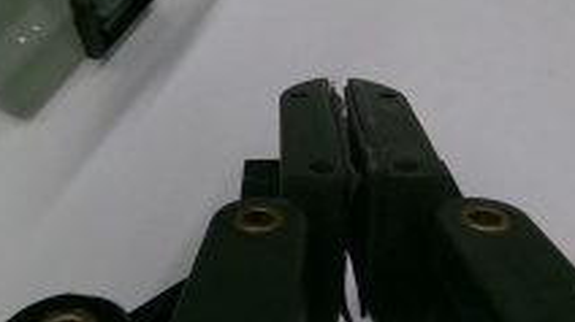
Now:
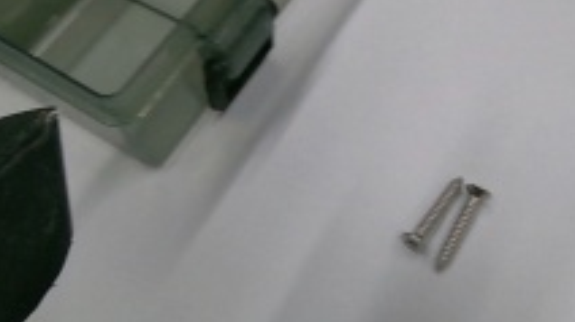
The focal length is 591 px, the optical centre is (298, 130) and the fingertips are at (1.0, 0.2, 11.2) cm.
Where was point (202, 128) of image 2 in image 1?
[80, 79]
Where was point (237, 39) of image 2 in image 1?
out of view
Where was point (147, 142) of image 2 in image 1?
[17, 91]
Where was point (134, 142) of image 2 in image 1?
[1, 91]
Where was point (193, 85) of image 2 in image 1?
[63, 25]
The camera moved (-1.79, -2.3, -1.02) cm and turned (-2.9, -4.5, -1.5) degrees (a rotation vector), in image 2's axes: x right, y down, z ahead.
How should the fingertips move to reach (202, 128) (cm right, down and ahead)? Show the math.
Match in image 1: (80, 79)
Lens distortion: small
Without the rotation = (80, 79) rotated by (2.9, 4.5, 1.5) degrees = (132, 45)
Disparity in y = 45 - 128 = -83 px
Pixels from centre = 45 - 130 = -85 px
Depth = (focal length * move down - pixels from centre * move ahead) / disparity = (591 * (-2.3) - (-85) * (-1.02)) / (-83) = (-1359.3 - 86.7) / (-83) = -1446 / (-83) = 17.4 cm
Right of the camera = (x - centre x) * depth / focal length = (202 - 298) * 17.4 / 591 = -2.8 cm
Down from the camera = (y - centre y) * depth / focal length = (128 - 130) * 17.4 / 591 = -0.1 cm
Offset = (right, down, depth) - fingertips = (-2.8, -0.1, 17.4) - (1.0, 0.2, 11.2) = (-3.8, -0.3, 6.2) cm
Between the fingers? no
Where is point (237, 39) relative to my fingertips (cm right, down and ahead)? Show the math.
Match in image 1: out of view, so can't triangulate
Depth by eye ≈ 15.4 cm
Right of the camera = (x - centre x) * depth / focal length = (237 - 298) * 15.4 / 591 = -1.6 cm
Down from the camera = (y - centre y) * depth / focal length = (39 - 130) * 15.4 / 591 = -2.4 cm
Offset = (right, down, depth) - fingertips = (-1.6, -2.4, 15.4) - (1.0, 0.2, 11.2) = (-2.6, -2.6, 4.2) cm
Between the fingers? no
